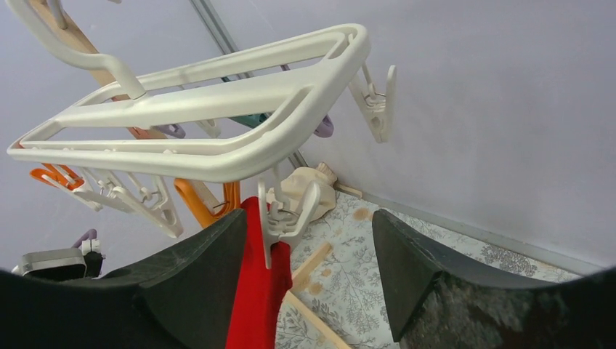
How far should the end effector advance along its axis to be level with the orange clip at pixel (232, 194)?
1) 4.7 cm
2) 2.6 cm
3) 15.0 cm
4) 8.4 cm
2)
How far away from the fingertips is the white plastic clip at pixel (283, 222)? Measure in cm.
1.3 cm
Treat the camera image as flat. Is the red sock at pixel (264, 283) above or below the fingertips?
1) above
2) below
2)
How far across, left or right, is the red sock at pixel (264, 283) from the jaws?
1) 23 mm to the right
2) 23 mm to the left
2)
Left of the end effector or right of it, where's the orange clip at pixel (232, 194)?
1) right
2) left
2)
